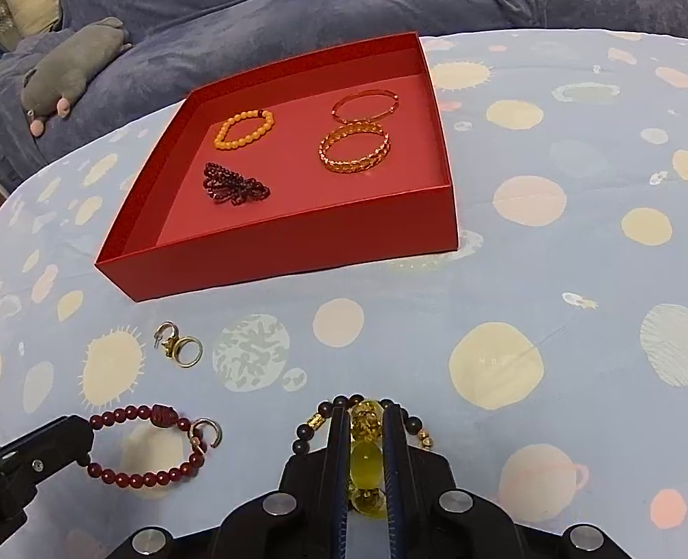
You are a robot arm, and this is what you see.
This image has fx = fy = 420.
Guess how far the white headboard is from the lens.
not in view

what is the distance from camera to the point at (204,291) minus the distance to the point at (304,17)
-516 mm

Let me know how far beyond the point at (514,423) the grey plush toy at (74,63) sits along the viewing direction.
761 mm

